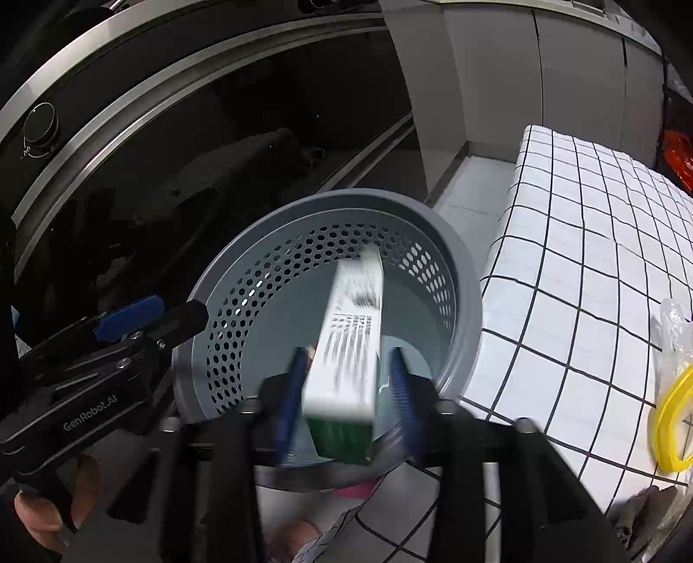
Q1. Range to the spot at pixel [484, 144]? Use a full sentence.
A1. The spot at pixel [484, 144] has a depth from the camera of 36.3 inches.

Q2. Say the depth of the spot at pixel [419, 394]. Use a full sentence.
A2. The z-distance from the camera to the spot at pixel [419, 394] is 3.4 inches.

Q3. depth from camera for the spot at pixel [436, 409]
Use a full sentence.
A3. The spot at pixel [436, 409] is at a depth of 3.1 inches.

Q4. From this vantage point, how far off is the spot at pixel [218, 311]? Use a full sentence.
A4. The z-distance from the camera to the spot at pixel [218, 311] is 10.6 inches.

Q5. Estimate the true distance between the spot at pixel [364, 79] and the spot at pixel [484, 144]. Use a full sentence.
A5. In the real scene, the spot at pixel [364, 79] and the spot at pixel [484, 144] are separated by 31.7 inches, point to point.

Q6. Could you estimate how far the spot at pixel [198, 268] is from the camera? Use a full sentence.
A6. The spot at pixel [198, 268] lies at roughly 12.4 inches from the camera.

